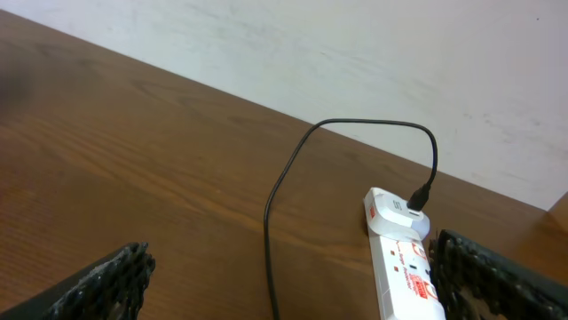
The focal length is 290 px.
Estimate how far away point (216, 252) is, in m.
0.279
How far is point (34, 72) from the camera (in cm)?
44.9
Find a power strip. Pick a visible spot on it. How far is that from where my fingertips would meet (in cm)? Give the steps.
Where the fingertips would meet: at (280, 264), depth ≈ 9.5 cm
Power strip: at (399, 225), depth ≈ 32.9 cm
Ahead = object depth − fingertip depth = 32.9 − 9.5 = 23.4 cm
Right of the fingertips ≈ 13.6 cm
Down from the fingertips ≈ 4.1 cm
Distance = √(ahead² + right² + down²) = √(23.4² + 13.6² + 4.1²) = 27.4 cm
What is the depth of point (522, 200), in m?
0.622
